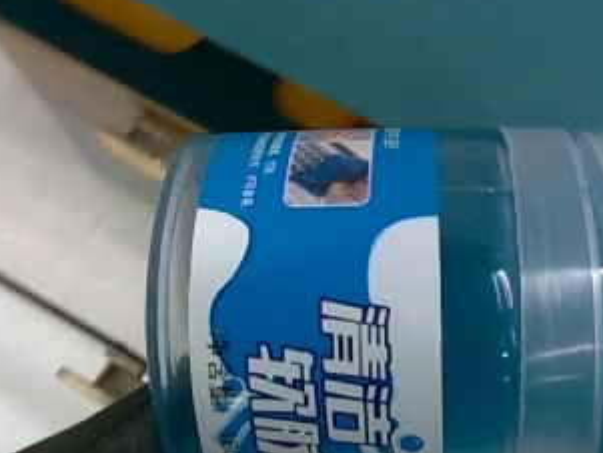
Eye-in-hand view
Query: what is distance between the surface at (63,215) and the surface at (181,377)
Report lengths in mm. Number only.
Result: 397
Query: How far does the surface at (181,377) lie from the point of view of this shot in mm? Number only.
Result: 110
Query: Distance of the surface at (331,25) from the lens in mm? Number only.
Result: 247
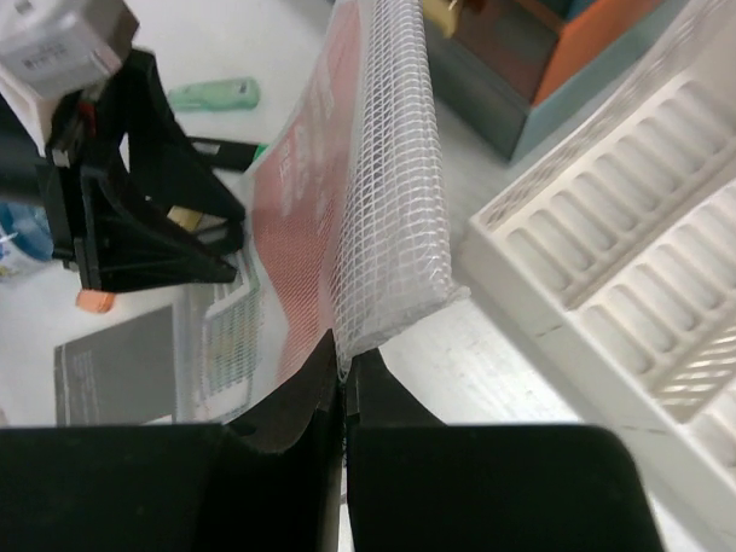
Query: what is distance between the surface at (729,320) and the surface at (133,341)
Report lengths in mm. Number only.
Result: 446
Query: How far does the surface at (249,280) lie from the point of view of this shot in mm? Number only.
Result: 328
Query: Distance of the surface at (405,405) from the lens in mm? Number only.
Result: 86
